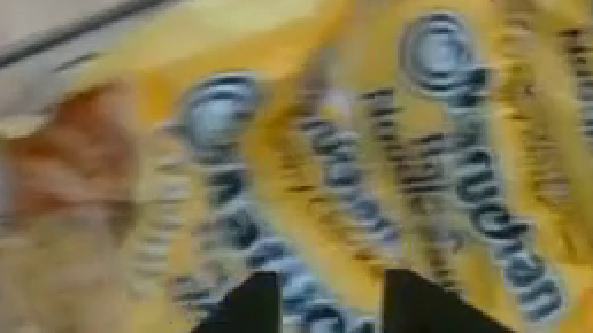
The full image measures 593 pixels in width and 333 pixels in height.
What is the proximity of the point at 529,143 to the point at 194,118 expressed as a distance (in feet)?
0.315

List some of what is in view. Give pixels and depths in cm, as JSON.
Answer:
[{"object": "yellow Maruchan packets", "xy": [451, 233], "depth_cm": 21.0}]

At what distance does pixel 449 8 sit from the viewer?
20.5cm

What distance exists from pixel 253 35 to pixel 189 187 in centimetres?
4.2

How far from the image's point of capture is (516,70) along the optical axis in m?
0.214

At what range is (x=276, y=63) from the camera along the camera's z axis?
0.631 feet

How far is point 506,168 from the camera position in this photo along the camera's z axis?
213 millimetres

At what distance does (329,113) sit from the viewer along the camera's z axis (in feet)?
0.655

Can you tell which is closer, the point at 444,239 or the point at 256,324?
the point at 256,324

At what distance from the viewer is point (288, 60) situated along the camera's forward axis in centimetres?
19.4

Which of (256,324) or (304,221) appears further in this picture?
(304,221)

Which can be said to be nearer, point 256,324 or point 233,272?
point 256,324

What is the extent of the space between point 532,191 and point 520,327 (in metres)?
0.038

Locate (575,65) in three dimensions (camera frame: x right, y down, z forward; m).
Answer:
(0.081, -0.029, 0.221)

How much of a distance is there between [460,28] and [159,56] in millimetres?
82

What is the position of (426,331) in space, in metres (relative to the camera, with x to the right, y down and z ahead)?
(0.015, 0.019, 0.085)

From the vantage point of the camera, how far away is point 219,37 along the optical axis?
0.615ft

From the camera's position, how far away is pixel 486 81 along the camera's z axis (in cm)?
21.0
